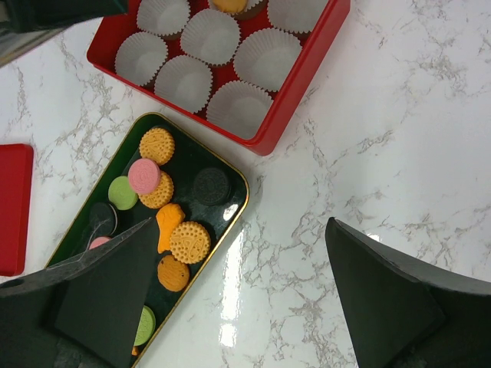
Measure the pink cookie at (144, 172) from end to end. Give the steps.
Physical size ~ 4.3 cm
Endpoints: (144, 159), (144, 194)
Size in the image = 194 - 159 = 35 px
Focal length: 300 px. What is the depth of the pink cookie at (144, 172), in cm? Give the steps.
Distance from the camera = focal length * physical size / size in the image = 300 * 4.3 / 35 = 36.9 cm
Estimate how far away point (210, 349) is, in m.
0.343
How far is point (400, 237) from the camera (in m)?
0.293
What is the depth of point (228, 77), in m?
0.345
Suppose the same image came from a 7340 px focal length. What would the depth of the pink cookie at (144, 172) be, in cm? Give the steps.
Distance from the camera = focal length * physical size / size in the image = 7340 * 4.3 / 35 = 901.8 cm
